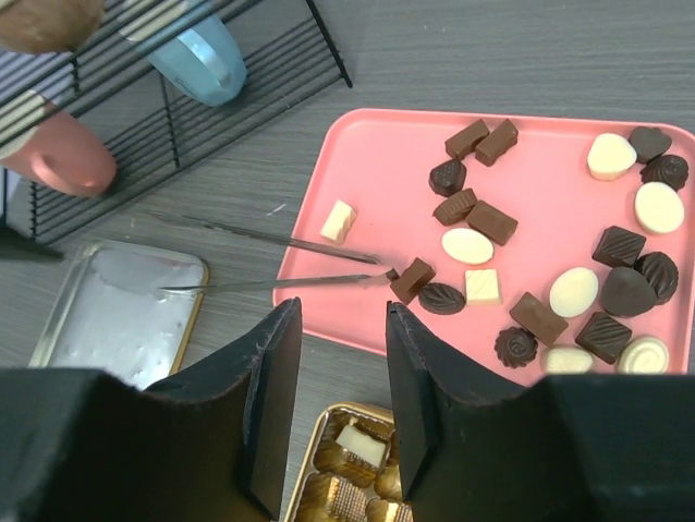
How far does the spot at pixel column 334, row 453 lie from the point of view of this shot? Measure in m. Digits only. 0.305
Order the spot at pixel column 266, row 74 and the spot at pixel column 404, row 268 by distance to the camera: which is closest? spot at pixel column 404, row 268
Can you tell how far the spot at pixel column 595, row 218 is from the camera? Measure in m. Digits only. 0.319
Need depth of the spot at pixel column 374, row 22 from the camera. Measure in m. Digits only. 0.459
The spot at pixel column 391, row 17 — depth? Measure in m. Digits only. 0.453
Work out how far the spot at pixel column 255, row 242 is from the camera's viewpoint. Measure in m. Digits only. 0.419
How long would a straight line from the spot at pixel column 334, row 453 to the spot at pixel column 391, row 17 be? Measure in m. Digits only. 0.428
